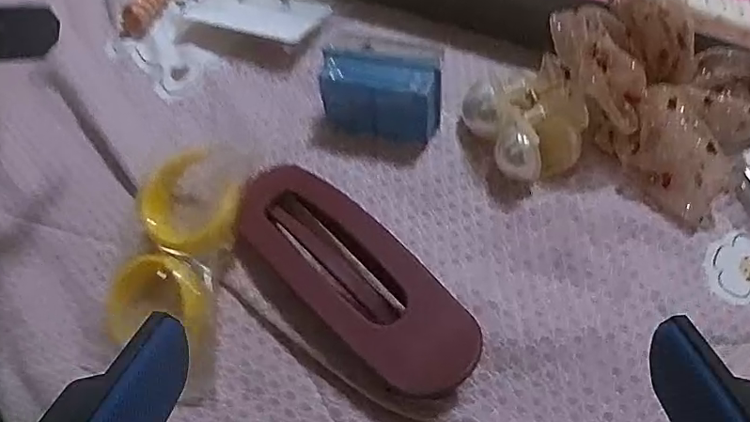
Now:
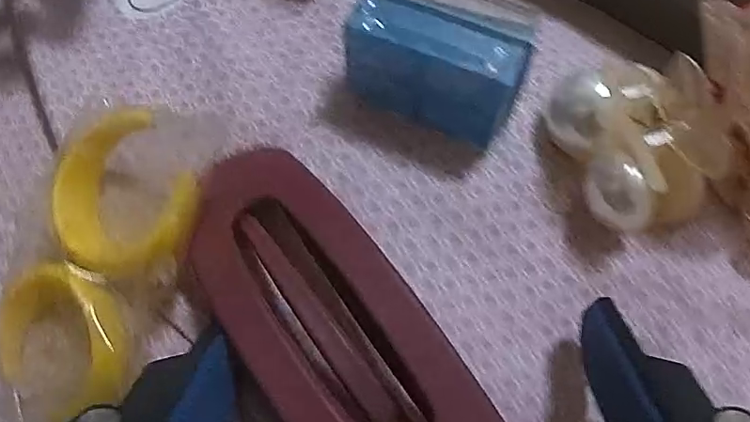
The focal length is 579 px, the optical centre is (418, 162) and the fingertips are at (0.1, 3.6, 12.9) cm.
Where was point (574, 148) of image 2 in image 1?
[484, 132]
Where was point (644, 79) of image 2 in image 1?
[522, 76]
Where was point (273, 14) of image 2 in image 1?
[268, 81]
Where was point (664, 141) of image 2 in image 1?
[537, 114]
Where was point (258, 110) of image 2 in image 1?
[271, 144]
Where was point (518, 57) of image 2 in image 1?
[432, 79]
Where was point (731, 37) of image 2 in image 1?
[570, 34]
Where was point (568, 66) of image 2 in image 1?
[471, 79]
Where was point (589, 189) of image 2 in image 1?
[497, 156]
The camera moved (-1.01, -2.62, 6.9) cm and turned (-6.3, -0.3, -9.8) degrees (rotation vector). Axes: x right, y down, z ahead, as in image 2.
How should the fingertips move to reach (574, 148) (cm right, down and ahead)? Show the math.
Same point in image 1: (484, 132)
Lens distortion: small
Without the rotation = (484, 132) rotated by (6.3, 0.3, 9.8) degrees = (497, 80)
Disparity in x = 497 - 574 = -77 px
Pixels from centre = 497 - 418 = 79 px
Depth = (focal length × move right - pixels from centre × move ahead) / disparity = (579 × (-1.01) - 79 × 6.9) / (-77) = (-584.79 - 545.1) / (-77) = -1129.89 / (-77) = 14.7 cm
Right of the camera = (x - centre x) × depth / focal length = (574 - 418) × 14.7 / 579 = 4.0 cm
Down from the camera = (y - centre y) × depth / focal length = (148 - 162) × 14.7 / 579 = -0.4 cm
Offset = (right, down, depth) - fingertips = (4.0, -0.4, 14.7) - (0.1, 3.6, 12.9) = (3.9, -4.0, 1.8) cm
Between the fingers? no
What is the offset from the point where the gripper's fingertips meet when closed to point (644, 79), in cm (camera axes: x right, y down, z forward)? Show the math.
Same point in image 1: (522, 76)
Lens distortion: too large to triangulate
Estimated depth ≈ 13.6 cm
Right of the camera ≈ 5.6 cm
Down from the camera ≈ -2.1 cm
Offset = (right, down, depth) - fingertips = (5.6, -2.1, 13.6) - (0.1, 3.6, 12.9) = (5.5, -5.7, 0.7) cm
Between the fingers? no
